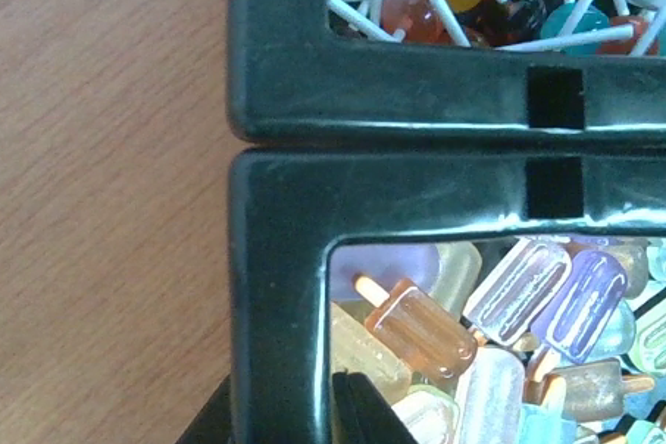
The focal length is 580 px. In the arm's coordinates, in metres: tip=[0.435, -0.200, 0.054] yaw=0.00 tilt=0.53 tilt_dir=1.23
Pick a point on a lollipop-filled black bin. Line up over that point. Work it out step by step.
Lollipop-filled black bin: pixel (303, 81)
Spot straight below the gripper: (300, 408)
Gap right in the image: about -0.006 m
Gap up in the image: about 0.045 m
Image right, in the arm's axes = (cos(yaw), sin(yaw)) = (cos(0.00), sin(0.00)) = (1.000, 0.000)
Image up, in the arm's axes = (-sin(yaw), cos(yaw)) = (0.000, 1.000)
Move = gap right * image right + gap up * image up = -0.006 * (1.000, 0.000) + 0.045 * (0.000, 1.000) = (-0.006, 0.045) m
New position = tip + move = (0.435, -0.200) + (-0.006, 0.045) = (0.429, -0.155) m
Distance to move = sqrt((-0.006)^2 + 0.045^2) = 0.045 m
Lined up to begin with (within 0.02 m)? 0.045 >= 0.02, so no
